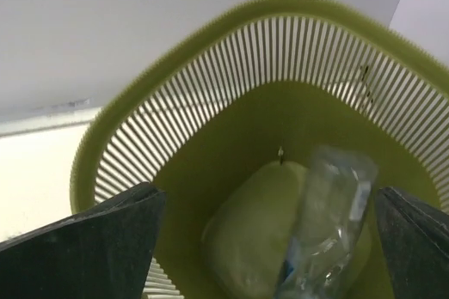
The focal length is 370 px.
The bottle at pixel x=343, y=171 right of the gripper? (Y/N) Y.
fingertips to the bottle at pixel x=343, y=171, forward component along the tool axis only? Around 0.160 m.
